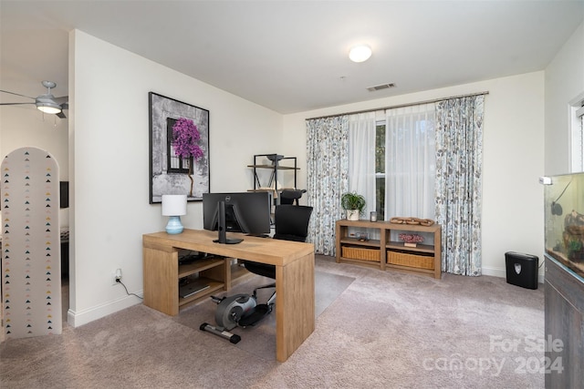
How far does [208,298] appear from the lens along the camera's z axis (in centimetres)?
289

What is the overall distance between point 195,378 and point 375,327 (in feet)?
4.90

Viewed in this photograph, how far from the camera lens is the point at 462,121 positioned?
3.56 metres

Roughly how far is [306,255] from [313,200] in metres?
2.69

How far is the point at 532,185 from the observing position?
3.27 m

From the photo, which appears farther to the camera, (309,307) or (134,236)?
(134,236)

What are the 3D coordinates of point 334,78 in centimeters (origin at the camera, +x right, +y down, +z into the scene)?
(56, -154, 338)

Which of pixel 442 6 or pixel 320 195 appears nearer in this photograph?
pixel 442 6

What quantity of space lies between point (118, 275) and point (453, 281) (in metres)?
3.96

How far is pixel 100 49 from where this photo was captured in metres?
2.44

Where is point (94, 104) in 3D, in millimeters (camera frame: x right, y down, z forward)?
(-1862, -851, 2404)

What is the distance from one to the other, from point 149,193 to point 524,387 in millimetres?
3478

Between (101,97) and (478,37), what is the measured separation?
366 centimetres

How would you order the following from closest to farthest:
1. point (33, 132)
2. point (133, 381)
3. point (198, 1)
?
point (133, 381) < point (198, 1) < point (33, 132)

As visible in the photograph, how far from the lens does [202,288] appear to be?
9.53 feet

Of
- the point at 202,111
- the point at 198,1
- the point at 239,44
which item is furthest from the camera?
the point at 202,111

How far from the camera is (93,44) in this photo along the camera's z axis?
2385 mm

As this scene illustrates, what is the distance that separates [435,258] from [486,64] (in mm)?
2469

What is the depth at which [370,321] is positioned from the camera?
2.37 metres

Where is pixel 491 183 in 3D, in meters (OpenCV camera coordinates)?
(2.74, -0.15, 3.51)

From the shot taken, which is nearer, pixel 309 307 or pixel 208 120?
pixel 309 307

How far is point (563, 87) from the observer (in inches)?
104

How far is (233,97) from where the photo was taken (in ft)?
13.0
